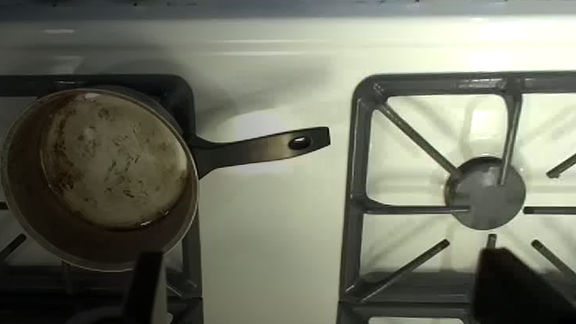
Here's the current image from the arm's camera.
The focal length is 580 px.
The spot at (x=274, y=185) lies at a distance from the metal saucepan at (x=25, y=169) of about 231 mm.
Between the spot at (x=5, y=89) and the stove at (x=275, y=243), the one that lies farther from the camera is the stove at (x=275, y=243).
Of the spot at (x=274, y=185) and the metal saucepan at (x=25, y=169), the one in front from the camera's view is the metal saucepan at (x=25, y=169).
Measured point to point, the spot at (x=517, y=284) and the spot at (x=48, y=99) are 394 mm apart.
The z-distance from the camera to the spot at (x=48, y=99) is 443 mm.
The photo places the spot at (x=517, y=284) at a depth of 144 mm.
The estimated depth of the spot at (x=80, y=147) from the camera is 504 mm.
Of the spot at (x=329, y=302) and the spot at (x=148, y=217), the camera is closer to the spot at (x=148, y=217).
